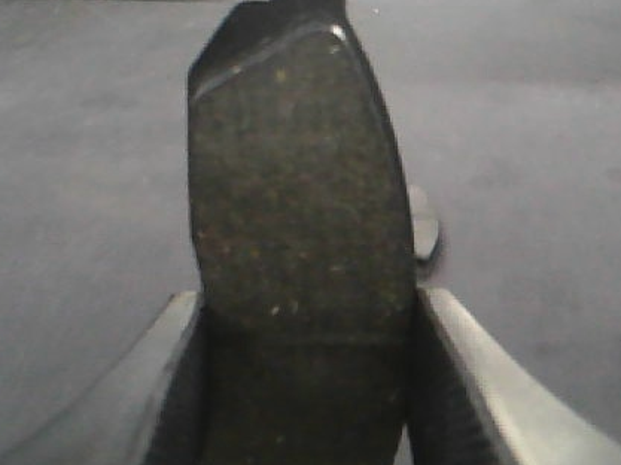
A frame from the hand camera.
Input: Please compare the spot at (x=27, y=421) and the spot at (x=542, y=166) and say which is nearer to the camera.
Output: the spot at (x=27, y=421)
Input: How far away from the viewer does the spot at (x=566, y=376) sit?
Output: approximately 0.475 m
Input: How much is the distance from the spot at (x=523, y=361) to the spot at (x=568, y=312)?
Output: approximately 0.062 m
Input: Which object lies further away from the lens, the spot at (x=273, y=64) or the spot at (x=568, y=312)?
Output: the spot at (x=568, y=312)
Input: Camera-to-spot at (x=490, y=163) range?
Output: approximately 0.690 m
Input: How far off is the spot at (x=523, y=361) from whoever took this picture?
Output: approximately 0.486 m
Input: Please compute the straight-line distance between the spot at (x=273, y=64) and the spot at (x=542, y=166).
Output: approximately 0.622 m
